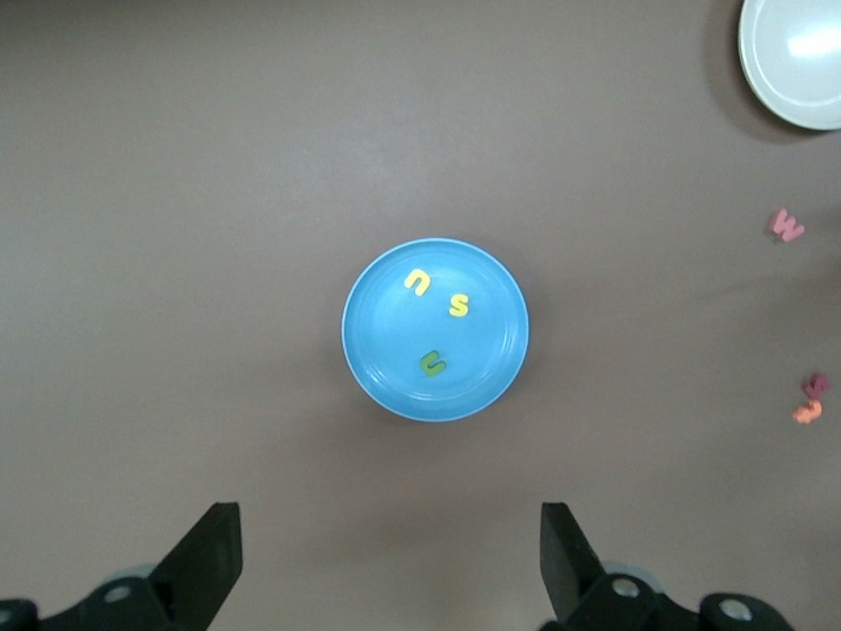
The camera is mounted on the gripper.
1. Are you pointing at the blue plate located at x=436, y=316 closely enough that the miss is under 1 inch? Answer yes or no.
no
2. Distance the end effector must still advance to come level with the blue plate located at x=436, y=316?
The blue plate located at x=436, y=316 is 39.5 centimetres ahead.
